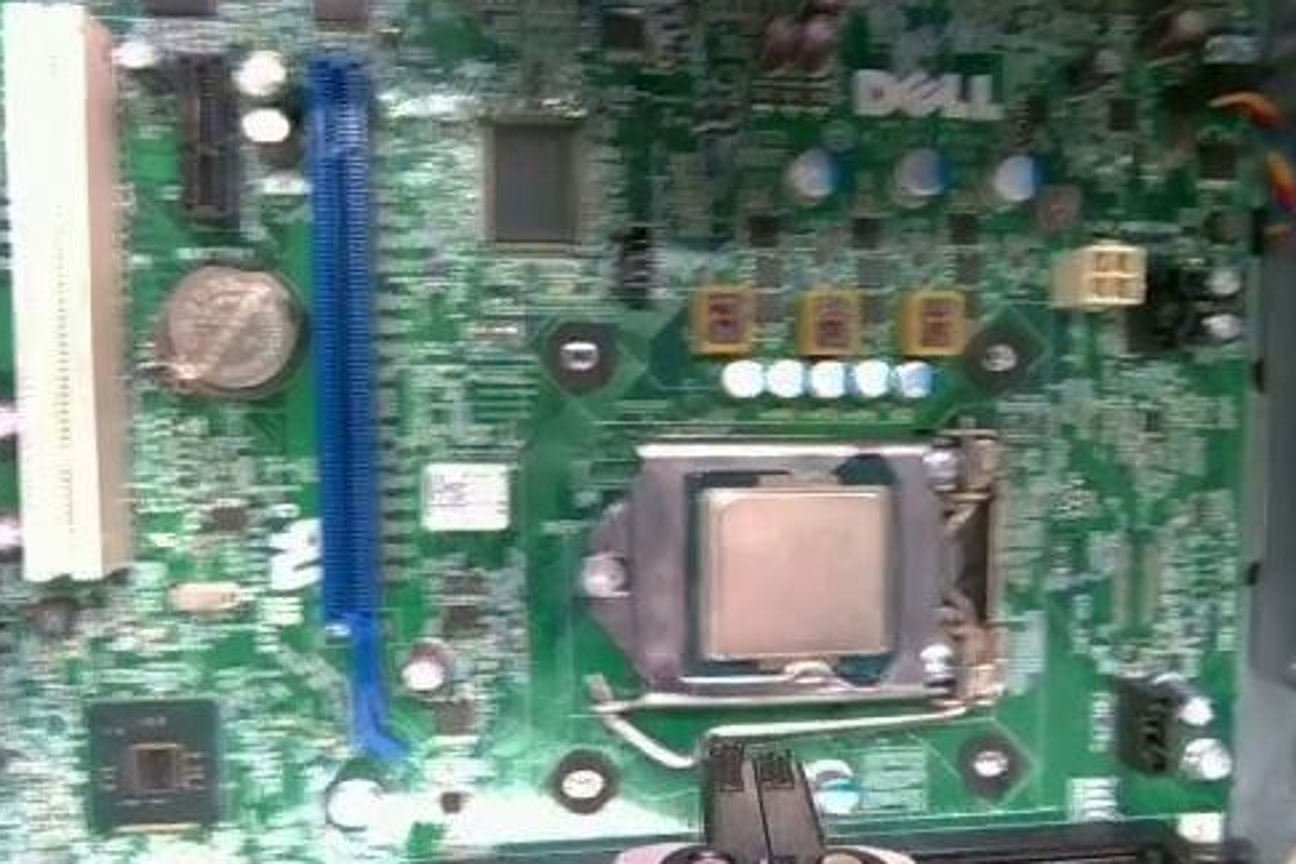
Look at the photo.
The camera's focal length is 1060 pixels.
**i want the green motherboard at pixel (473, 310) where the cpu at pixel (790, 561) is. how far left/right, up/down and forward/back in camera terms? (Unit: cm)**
right 5.4 cm; down 4.3 cm; forward 0.4 cm

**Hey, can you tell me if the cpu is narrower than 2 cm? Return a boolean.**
false

